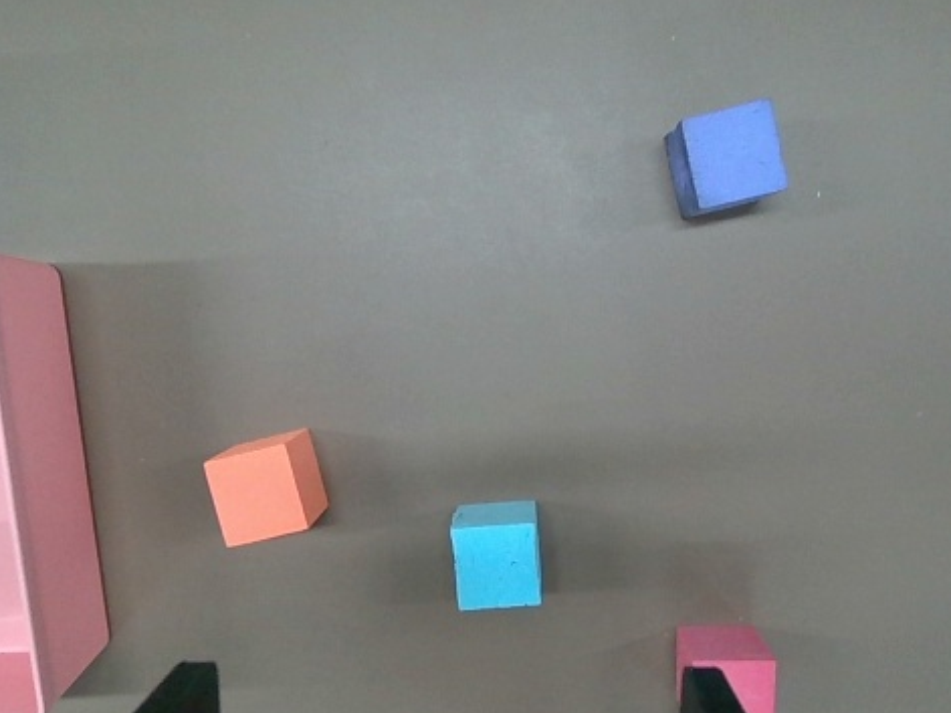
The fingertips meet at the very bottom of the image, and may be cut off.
How far are the pincers' tips from the light-blue block @ (493, 536)?
1: 0.366 m 2: 0.743 m
1
